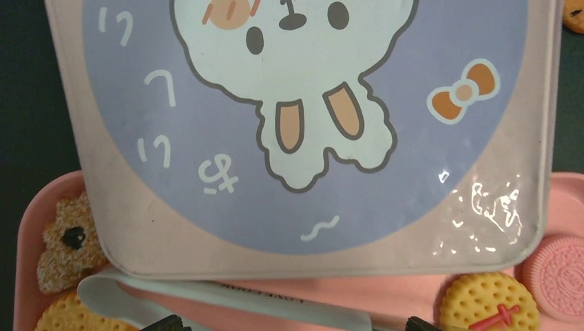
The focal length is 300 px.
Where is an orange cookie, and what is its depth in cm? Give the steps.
Position in the image: (487, 301)
Edges: (442, 301), (534, 301)
Size in the image = 534 − 442 = 92 px
True size ≈ 4.6 cm
Depth = focal length × true size / size in the image = 300 × 4.6 / 92 = 15.0 cm
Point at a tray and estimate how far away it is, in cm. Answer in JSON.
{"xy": [400, 296], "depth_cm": 15.6}
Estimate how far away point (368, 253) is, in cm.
11.7
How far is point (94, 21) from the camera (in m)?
0.112
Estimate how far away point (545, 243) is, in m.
0.152
